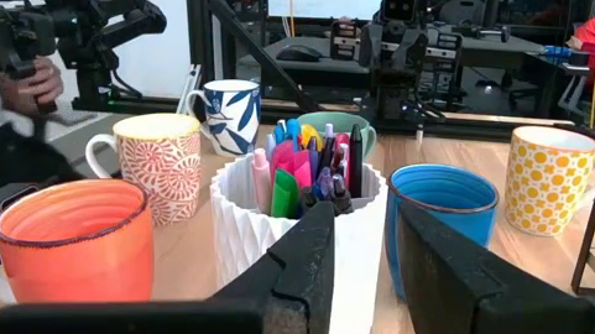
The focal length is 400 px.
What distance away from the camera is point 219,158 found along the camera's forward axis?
2.054ft

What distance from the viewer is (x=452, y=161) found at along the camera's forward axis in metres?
0.621

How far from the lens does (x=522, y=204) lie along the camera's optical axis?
0.426 m

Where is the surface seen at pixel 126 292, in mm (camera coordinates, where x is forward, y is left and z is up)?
(280, 112, -83)

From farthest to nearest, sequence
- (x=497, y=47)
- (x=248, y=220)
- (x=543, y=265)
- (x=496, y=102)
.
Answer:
(x=496, y=102), (x=497, y=47), (x=543, y=265), (x=248, y=220)

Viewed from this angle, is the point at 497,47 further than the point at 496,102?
No

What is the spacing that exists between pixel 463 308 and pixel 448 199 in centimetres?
29.9

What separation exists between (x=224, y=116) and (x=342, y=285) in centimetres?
41.2

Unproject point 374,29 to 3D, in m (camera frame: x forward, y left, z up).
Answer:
(0.533, -0.105, 0.188)

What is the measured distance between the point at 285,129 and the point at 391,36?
330 millimetres

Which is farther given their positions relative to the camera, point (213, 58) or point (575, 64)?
point (575, 64)

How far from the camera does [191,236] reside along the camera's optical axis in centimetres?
43.2

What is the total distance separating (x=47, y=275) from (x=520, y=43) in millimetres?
1079

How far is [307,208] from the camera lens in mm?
244

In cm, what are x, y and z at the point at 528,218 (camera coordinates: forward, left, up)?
(42.6, -25.7, -5.7)

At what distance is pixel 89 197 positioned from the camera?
317 mm

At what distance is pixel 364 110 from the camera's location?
0.786m

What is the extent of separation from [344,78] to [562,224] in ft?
2.227

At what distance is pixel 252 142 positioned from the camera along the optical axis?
25.72 inches

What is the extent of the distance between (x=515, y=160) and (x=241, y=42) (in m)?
0.528

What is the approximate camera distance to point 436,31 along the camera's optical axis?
53.1cm

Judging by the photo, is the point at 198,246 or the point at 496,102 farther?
the point at 496,102

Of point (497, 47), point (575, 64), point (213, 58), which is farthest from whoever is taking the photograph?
point (575, 64)
